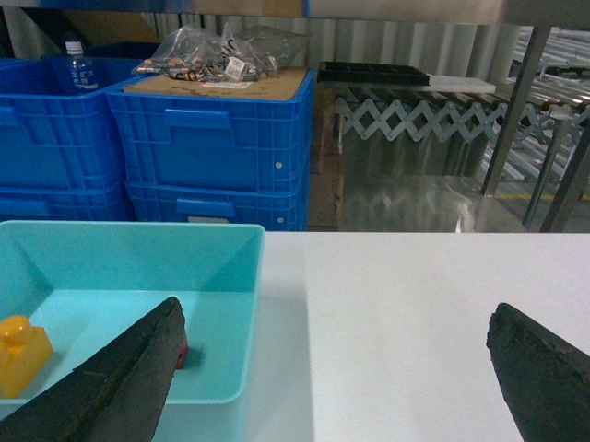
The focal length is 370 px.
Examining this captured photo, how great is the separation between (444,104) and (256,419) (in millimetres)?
1504

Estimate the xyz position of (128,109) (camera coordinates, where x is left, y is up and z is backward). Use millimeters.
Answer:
(279, 200, -605)

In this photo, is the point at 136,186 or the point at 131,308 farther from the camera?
the point at 136,186

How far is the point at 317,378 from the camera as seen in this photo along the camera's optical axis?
387mm

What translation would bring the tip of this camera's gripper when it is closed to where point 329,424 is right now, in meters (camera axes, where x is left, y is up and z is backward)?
(-0.019, -0.158, -0.243)

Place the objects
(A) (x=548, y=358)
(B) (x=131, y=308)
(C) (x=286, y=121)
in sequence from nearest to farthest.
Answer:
(A) (x=548, y=358) < (B) (x=131, y=308) < (C) (x=286, y=121)

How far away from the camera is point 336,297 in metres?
0.50

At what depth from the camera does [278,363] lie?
40.0 centimetres

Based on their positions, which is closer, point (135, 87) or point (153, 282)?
point (153, 282)

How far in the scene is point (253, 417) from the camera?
0.35 meters

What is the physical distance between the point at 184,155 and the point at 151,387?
601mm

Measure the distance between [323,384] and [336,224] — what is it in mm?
813

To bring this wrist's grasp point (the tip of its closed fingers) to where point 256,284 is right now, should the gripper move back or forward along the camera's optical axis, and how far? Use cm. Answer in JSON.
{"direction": "forward", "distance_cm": 25.3}

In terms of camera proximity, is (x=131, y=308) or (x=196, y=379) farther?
(x=131, y=308)

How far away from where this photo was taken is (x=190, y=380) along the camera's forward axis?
1.222 feet

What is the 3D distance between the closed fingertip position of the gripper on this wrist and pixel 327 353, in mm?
337

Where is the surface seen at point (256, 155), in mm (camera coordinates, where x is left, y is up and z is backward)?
(72, 128, -626)

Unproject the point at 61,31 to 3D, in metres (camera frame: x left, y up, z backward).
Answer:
(0.839, 0.707, -1.308)

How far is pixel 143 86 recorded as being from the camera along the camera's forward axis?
2.178ft

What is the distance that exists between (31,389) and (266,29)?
2.720 feet

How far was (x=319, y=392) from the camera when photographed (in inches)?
14.68

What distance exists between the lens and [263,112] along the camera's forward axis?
0.59 metres

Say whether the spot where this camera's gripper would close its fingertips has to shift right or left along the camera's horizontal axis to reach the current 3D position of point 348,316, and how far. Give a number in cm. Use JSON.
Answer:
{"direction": "right", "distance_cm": 5.4}

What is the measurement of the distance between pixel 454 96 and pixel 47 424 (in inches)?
70.65

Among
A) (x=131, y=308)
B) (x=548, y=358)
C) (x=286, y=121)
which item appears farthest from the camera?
(x=286, y=121)

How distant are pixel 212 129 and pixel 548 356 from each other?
59.6 centimetres

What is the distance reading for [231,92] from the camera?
69.4 cm
